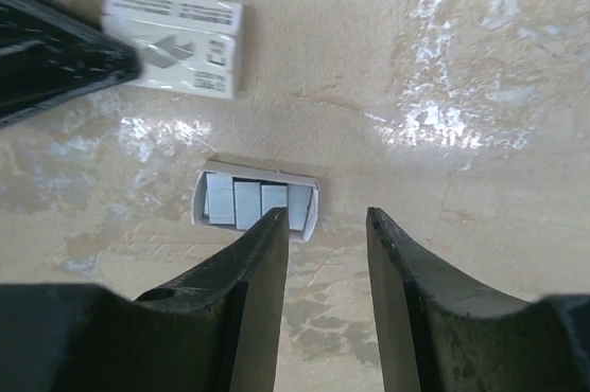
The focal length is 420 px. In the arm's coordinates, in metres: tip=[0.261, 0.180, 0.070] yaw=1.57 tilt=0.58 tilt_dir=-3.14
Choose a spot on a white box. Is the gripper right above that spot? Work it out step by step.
White box: at (187, 36)
Where the gripper would land: (328, 167)
Gap right in the picture ≈ -0.061 m
Gap up in the picture ≈ 0.062 m
Picture right, in the arm's axes = (cos(yaw), sin(yaw)) = (cos(1.57), sin(1.57)) = (0.001, 1.000)
Picture up, in the arm's axes = (-sin(yaw), cos(yaw)) = (-1.000, 0.001)
Move = gap right * picture right + gap up * picture up = -0.061 * (0.001, 1.000) + 0.062 * (-1.000, 0.001) = (-0.062, -0.061) m
Target = tip + move = (0.261, 0.180) + (-0.062, -0.061) = (0.199, 0.119) m
Length of the move = sqrt((-0.062)^2 + (-0.061)^2) = 0.087 m
Lined up (within 0.02 m)? 0.087 >= 0.02, so no
